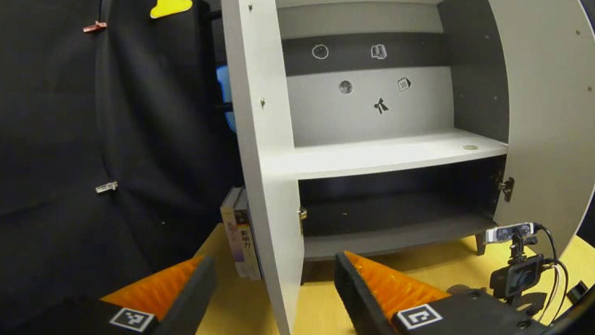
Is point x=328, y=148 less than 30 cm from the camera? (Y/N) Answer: N
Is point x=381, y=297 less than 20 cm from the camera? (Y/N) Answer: Y
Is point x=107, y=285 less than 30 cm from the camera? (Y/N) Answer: N
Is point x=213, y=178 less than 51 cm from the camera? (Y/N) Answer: N
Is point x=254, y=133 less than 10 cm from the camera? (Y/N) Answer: N
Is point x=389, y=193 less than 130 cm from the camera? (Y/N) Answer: Y
